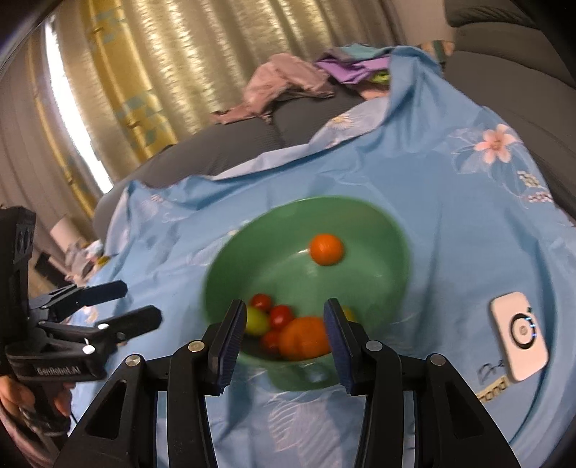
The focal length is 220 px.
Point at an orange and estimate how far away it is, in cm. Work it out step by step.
Pixel: (327, 249)
Endpoints: (309, 249), (343, 249)
Apparent size = 343 - 309 = 34 px
Actual size ≈ 4.2 cm
Distance from the camera = focal length × actual size / apparent size = 220 × 4.2 / 34 = 27.2 cm
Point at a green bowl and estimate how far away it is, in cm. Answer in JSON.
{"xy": [266, 259], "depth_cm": 29.4}
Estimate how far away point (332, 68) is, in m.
0.47
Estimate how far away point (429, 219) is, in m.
0.28
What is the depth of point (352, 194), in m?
0.39
